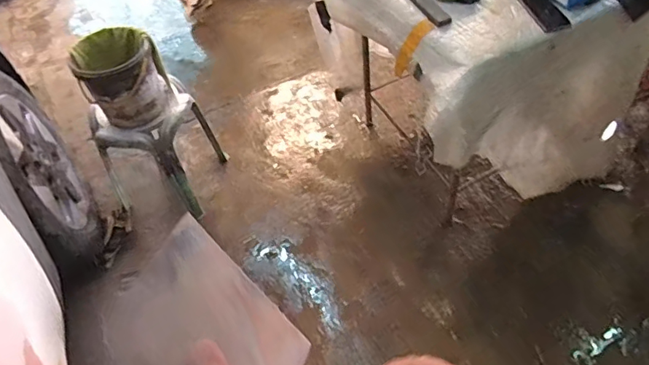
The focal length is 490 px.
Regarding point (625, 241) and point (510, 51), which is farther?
point (625, 241)

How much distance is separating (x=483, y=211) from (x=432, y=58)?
0.76 m

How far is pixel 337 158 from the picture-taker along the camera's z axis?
200.5 centimetres

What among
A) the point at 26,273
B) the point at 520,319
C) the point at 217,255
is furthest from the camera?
the point at 520,319

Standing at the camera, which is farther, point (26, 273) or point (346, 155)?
point (346, 155)

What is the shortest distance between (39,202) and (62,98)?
1359mm

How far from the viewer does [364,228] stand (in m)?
1.83

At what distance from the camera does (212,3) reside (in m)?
2.74

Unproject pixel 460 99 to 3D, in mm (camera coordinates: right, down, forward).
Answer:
(337, -205, 1178)

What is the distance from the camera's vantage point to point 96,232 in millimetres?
1827

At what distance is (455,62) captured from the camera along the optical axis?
4.025 ft

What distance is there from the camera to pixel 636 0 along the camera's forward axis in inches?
50.86

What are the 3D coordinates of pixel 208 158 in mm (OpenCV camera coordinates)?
(-473, -104, 2046)

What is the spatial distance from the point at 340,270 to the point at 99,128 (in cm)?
93.0

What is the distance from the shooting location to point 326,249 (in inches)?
71.18

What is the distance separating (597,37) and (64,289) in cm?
165.8

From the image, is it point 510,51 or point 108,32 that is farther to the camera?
point 108,32

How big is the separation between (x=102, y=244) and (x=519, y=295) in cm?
147.1

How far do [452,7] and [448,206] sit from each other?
73.9 cm

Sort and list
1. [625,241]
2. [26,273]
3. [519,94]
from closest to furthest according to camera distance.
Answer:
[26,273]
[519,94]
[625,241]

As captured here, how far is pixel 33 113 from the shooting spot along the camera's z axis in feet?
5.83

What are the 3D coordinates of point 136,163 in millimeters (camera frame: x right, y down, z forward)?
(-791, -90, 2131)

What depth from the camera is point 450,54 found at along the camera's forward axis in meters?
1.24
